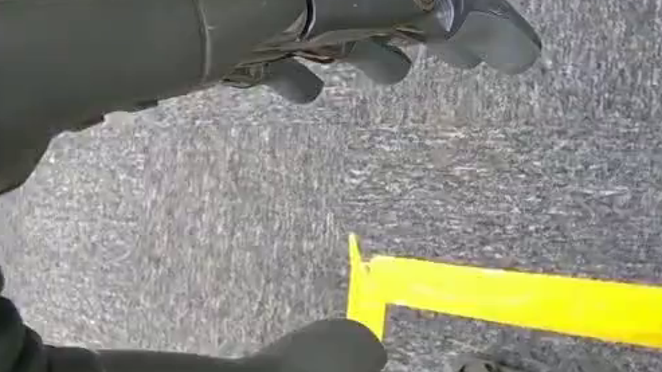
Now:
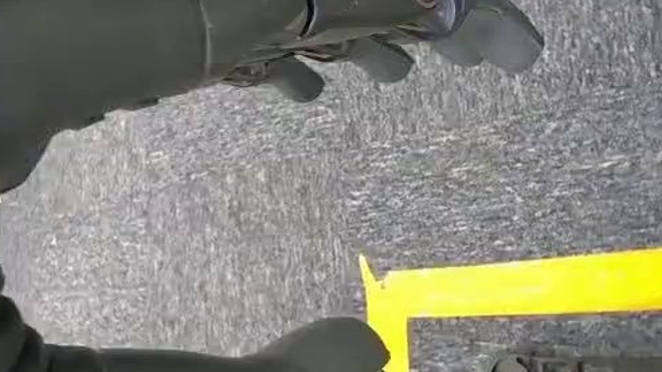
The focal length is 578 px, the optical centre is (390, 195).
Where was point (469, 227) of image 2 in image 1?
[462, 227]
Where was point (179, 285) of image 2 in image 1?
[169, 227]
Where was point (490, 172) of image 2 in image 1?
[492, 177]
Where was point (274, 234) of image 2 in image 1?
[270, 195]
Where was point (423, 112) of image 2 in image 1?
[436, 103]
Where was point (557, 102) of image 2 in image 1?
[571, 121]
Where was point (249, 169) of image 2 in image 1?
[254, 126]
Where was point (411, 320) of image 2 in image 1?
[390, 306]
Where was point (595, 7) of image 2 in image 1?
[627, 32]
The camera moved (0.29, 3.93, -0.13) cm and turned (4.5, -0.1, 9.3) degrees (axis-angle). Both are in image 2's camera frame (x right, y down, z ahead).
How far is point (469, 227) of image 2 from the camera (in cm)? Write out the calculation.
Same point in image 1: (462, 227)
Lens distortion: small
With the camera's turn undone = (462, 227) rotated by (-4.5, 0.1, -9.3) degrees = (471, 260)
Shift in y = 260 - 227 = 33 px
Pixels from centre = 260 - 195 = 65 px
Depth = (focal length × move down - pixels from centre × move ahead) / shift = (578 × 3.93 - 65 × (-0.13)) / 33 = (2271.54 - (-8.45)) / 33 = 2279.99 / 33 = 69.1 cm
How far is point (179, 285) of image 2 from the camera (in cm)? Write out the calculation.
Same point in image 1: (169, 227)
Lens distortion: small
With the camera's turn undone = (169, 227) rotated by (-4.5, 0.1, -9.3) degrees = (180, 308)
Shift in y = 308 - 285 = 23 px
Pixels from centre = 308 - 195 = 113 px
Depth = (focal length × move down - pixels from centre × move ahead) / shift = (578 × 3.93 - 113 × (-0.13)) / 23 = (2271.54 - (-14.69)) / 23 = 2286.23 / 23 = 99.4 cm
